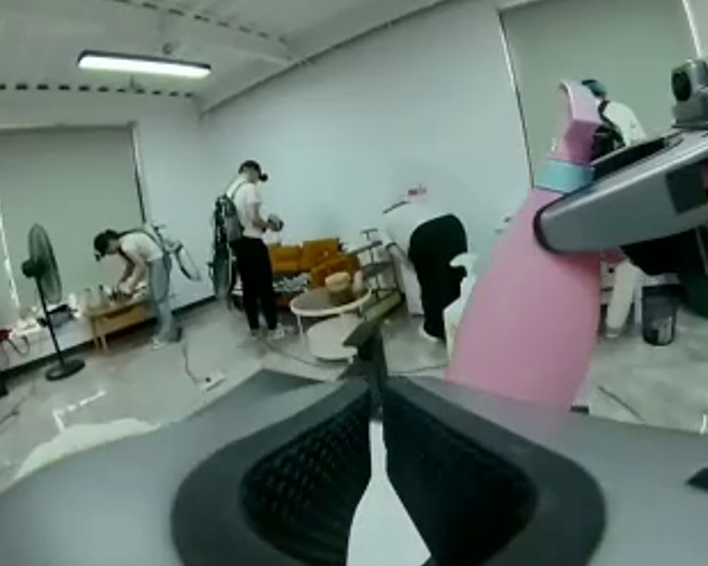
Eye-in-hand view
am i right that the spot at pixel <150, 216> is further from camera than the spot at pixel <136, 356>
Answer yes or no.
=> yes
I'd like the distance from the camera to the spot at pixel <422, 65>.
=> approximately 2.68 m
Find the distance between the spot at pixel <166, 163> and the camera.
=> approximately 4.06 m
